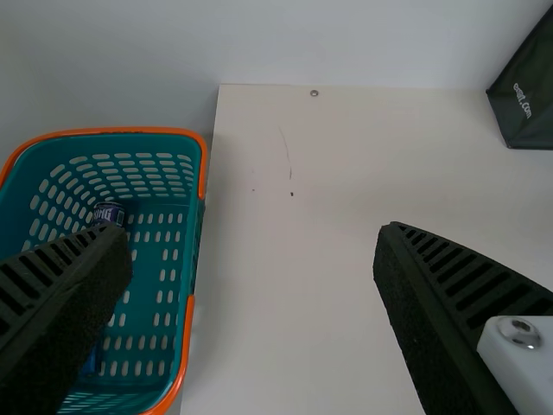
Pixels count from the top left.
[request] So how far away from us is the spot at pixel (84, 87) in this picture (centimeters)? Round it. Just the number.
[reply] 61
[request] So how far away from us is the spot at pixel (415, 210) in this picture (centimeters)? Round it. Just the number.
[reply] 49
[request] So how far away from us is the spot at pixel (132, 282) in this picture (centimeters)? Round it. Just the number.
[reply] 58
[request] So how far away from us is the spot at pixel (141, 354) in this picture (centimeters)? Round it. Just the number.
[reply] 53
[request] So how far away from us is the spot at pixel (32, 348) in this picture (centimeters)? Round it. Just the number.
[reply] 7
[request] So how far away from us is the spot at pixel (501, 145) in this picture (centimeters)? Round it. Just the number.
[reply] 55
